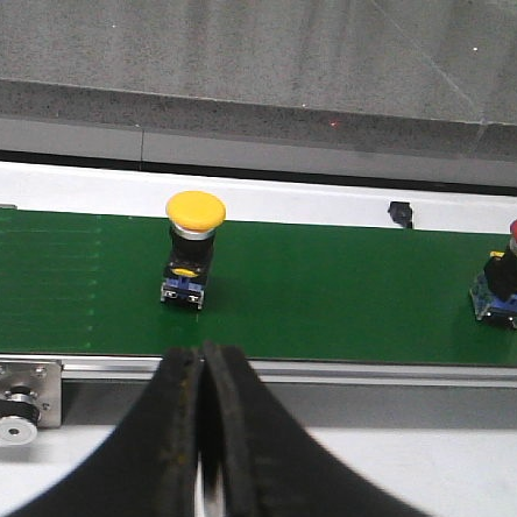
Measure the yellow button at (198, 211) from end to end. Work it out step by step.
Real size ≈ 3.6 cm
Edges: (167, 211), (225, 211)
Size in pixels = 225 − 167 = 58 px
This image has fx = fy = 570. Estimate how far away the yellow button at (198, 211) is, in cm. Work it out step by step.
Distance = focal length × real size / size in pixels = 570 × 3.6 / 58 = 35.4 cm
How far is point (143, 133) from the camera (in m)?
0.62
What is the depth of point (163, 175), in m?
0.65
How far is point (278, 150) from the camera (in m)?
0.64
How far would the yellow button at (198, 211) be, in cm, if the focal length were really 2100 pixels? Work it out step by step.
Distance = focal length × real size / size in pixels = 2100 × 3.6 / 58 = 130.3 cm
